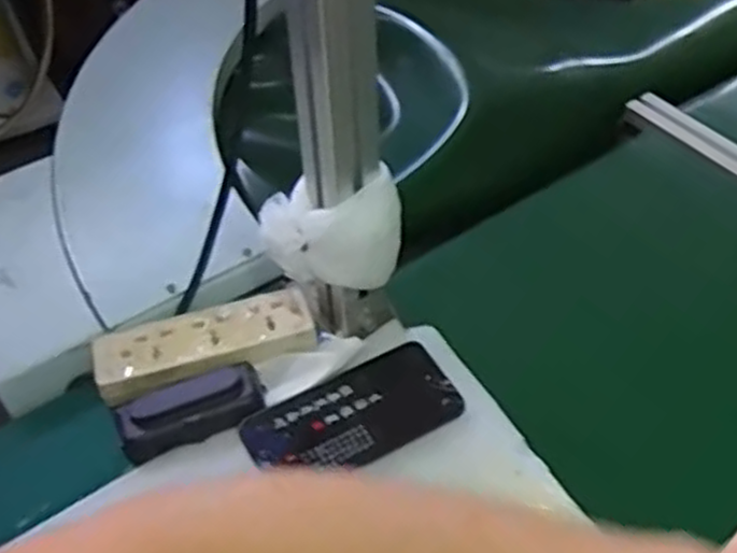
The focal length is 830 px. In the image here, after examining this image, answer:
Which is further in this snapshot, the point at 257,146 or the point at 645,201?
the point at 257,146

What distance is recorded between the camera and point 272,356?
0.655 meters

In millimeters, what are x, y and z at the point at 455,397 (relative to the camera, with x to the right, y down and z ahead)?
(65, 90, 618)

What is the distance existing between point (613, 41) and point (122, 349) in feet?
2.555

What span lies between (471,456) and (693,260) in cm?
32.5

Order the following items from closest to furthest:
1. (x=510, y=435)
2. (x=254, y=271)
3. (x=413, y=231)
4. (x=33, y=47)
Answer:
(x=510, y=435), (x=254, y=271), (x=413, y=231), (x=33, y=47)

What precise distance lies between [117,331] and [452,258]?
30.2 centimetres

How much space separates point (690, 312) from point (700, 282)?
0.030 meters

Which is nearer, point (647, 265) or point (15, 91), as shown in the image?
point (647, 265)

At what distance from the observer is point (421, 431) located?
0.603 metres

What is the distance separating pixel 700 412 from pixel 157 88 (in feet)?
2.101

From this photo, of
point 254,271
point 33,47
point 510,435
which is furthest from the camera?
point 33,47

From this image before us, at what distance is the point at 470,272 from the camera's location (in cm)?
77.5

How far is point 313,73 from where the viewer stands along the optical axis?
507 mm

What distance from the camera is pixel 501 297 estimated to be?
782 mm

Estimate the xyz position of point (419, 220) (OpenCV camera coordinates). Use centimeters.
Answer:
(5.1, -5.7, 84.0)

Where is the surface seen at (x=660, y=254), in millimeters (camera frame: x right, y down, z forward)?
(274, -21, 774)

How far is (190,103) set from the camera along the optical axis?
0.899 m

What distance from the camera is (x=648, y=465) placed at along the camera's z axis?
2.529 feet

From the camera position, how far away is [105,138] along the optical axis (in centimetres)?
84.8

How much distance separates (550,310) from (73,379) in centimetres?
42.7

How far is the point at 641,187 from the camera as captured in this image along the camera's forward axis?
779 mm

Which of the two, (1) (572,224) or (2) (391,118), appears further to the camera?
(2) (391,118)
